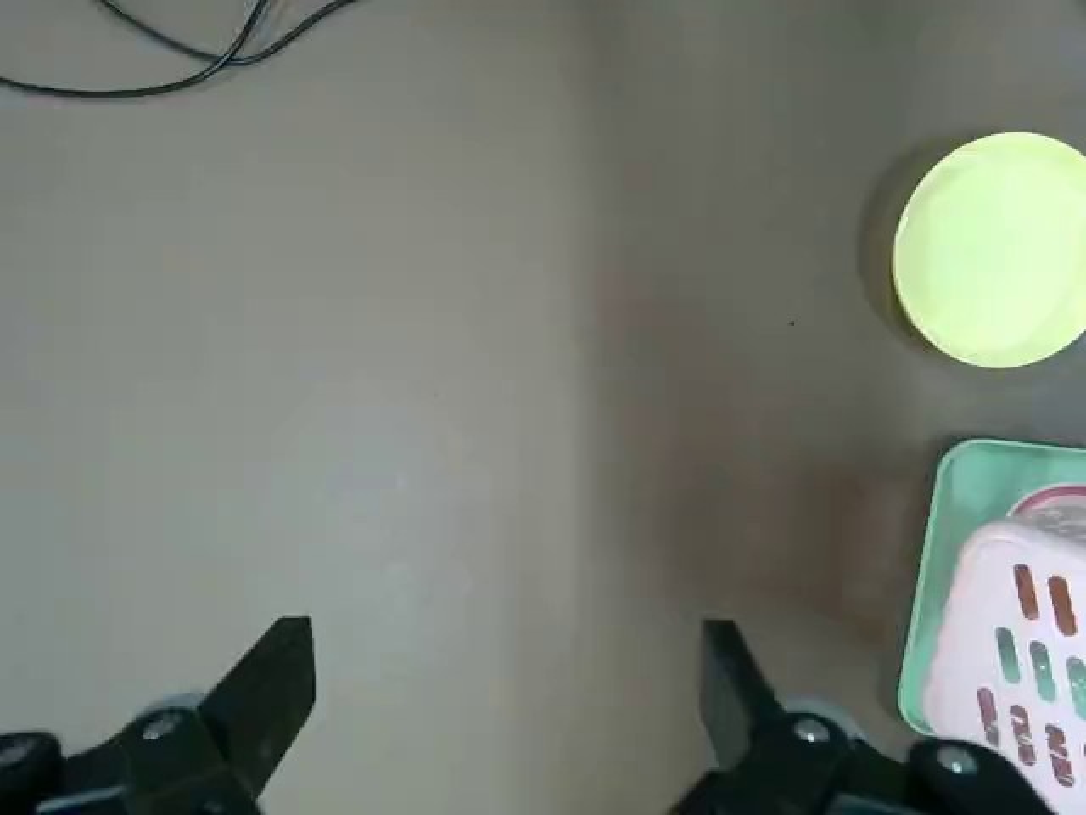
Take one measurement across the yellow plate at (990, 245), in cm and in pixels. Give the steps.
Actual size ≈ 18.3 cm
Edges: (989, 136), (989, 365)
Size in pixels = 365 - 136 = 229 px
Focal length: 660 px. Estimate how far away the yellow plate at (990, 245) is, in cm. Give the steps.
Distance from the camera = focal length · actual size / size in pixels = 660 · 18.3 / 229 = 52.7 cm
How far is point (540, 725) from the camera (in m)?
0.579
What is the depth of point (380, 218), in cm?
53.2
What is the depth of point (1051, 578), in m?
0.346
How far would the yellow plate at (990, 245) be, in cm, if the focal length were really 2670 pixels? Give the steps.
Distance from the camera = focal length · actual size / size in pixels = 2670 · 18.3 / 229 = 213.4 cm
